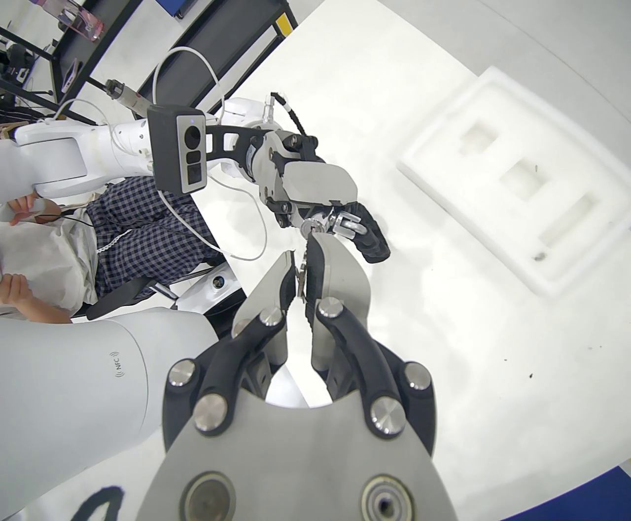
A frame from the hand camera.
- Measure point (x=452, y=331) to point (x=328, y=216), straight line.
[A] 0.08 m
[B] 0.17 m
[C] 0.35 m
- C
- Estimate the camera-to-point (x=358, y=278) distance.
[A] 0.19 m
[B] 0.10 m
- B
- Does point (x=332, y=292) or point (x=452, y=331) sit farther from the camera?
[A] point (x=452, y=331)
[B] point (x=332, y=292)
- A
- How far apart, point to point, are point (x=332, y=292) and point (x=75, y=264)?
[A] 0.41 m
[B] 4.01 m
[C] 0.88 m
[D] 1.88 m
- C
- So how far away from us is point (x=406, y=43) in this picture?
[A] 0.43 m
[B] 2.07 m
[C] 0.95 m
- A
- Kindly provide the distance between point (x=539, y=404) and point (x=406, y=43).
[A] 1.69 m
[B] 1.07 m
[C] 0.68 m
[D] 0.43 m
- C
